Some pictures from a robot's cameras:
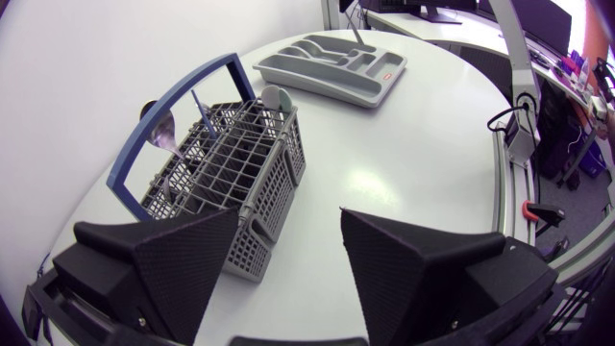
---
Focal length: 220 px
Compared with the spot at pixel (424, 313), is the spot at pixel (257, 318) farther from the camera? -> yes
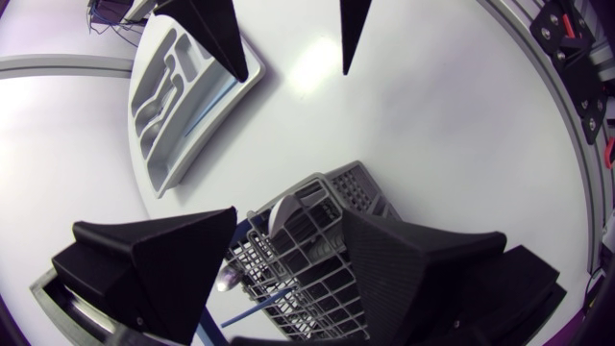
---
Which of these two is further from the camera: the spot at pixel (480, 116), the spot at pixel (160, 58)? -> the spot at pixel (160, 58)
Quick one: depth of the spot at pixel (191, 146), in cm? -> roughly 31.7 cm
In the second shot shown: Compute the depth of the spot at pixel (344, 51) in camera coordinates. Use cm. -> roughly 10.8 cm
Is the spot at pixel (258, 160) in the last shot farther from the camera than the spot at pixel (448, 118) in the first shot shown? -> no
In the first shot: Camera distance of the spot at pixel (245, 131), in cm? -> roughly 25.4 cm
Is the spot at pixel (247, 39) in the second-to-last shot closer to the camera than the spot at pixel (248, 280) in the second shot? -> no
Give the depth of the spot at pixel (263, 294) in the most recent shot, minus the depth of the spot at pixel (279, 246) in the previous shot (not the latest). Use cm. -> -9.9 cm
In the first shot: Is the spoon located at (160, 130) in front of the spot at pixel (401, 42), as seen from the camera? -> yes
